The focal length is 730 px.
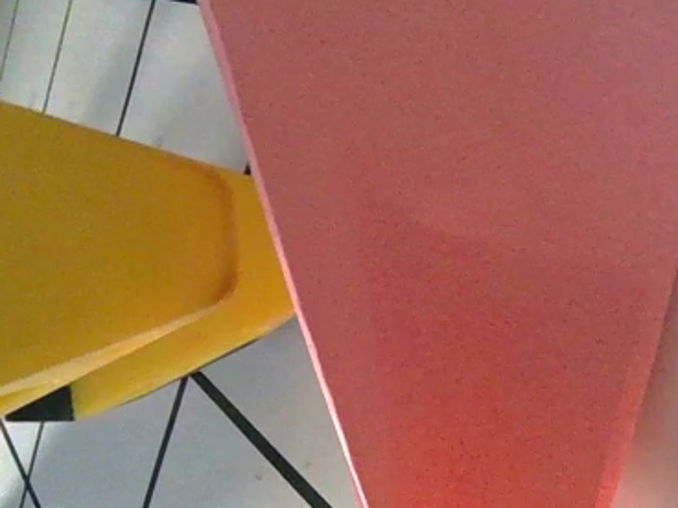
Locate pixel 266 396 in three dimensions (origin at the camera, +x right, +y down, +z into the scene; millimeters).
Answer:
(-18, 35, 177)

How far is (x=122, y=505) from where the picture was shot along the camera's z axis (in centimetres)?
23.0

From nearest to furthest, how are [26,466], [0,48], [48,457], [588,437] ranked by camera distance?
1. [588,437]
2. [48,457]
3. [26,466]
4. [0,48]

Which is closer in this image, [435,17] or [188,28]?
[435,17]

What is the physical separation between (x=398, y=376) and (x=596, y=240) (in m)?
0.034

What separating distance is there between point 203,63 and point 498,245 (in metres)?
0.155

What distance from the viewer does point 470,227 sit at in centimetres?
10.6

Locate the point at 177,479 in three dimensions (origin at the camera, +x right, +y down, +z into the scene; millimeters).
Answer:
(-46, 64, 205)

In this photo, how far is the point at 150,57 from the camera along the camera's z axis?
0.269 m

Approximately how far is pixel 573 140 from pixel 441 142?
0.062ft

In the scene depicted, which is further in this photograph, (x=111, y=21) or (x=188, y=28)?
(x=111, y=21)

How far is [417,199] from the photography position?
0.109 metres

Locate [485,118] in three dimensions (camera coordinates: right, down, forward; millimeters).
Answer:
(21, -19, 107)

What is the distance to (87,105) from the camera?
31.5 cm

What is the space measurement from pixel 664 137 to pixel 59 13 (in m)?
0.331

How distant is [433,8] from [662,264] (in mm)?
50

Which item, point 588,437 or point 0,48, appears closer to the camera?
point 588,437

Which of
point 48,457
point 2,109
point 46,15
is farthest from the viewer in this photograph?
point 46,15

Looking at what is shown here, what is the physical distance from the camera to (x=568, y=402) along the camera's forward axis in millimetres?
101

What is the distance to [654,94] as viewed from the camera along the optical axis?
3.99 inches

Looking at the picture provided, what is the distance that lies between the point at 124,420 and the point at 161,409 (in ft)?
0.088

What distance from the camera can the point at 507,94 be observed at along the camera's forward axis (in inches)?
4.17

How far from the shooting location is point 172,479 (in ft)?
0.678
